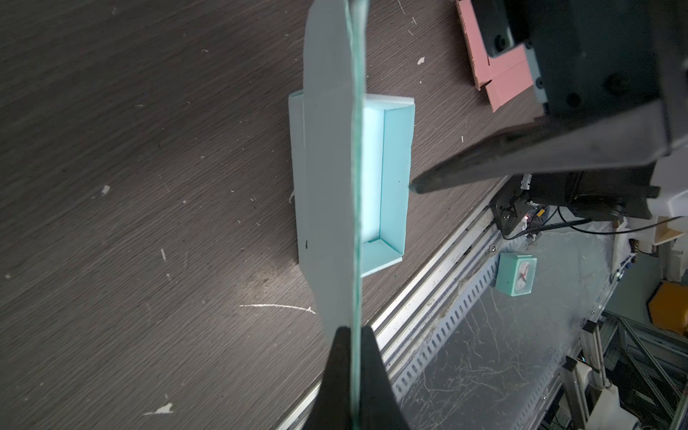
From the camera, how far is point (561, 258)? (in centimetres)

51.9

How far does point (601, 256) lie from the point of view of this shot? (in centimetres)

62.5

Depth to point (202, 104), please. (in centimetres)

19.2

